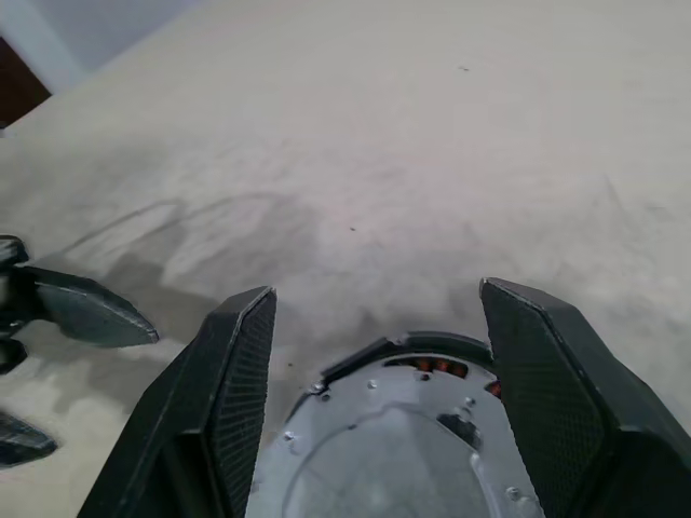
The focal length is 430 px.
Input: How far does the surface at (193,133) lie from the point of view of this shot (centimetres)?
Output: Estimated at 36.8 centimetres.
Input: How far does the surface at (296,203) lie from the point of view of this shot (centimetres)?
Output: Estimated at 25.4 centimetres.
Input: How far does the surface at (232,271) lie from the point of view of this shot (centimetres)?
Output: Estimated at 23.2 centimetres.
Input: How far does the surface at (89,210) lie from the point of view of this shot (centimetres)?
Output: Estimated at 33.8 centimetres.
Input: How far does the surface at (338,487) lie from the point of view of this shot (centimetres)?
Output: Estimated at 12.7 centimetres.
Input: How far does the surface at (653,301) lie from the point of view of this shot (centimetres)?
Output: Estimated at 15.2 centimetres.
